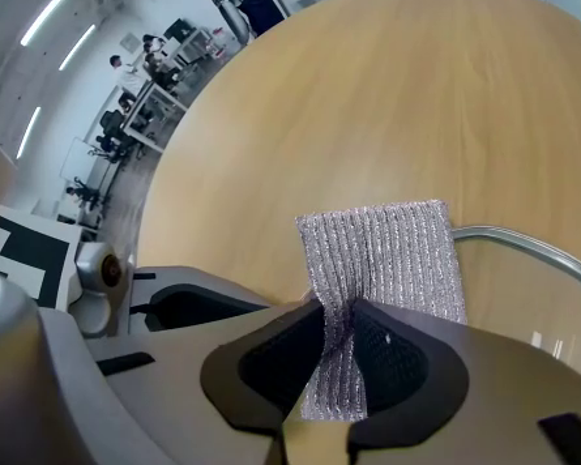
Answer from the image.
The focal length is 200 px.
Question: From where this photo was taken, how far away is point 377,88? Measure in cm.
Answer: Approx. 16.8 cm

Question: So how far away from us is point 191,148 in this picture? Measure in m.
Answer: Approx. 0.376 m

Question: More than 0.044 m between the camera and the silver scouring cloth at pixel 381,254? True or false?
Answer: True

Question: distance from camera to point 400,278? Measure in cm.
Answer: Approx. 10.2 cm

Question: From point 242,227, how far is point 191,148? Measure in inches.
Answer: Approx. 10.6 in

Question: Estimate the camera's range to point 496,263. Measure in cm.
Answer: Approx. 8.7 cm

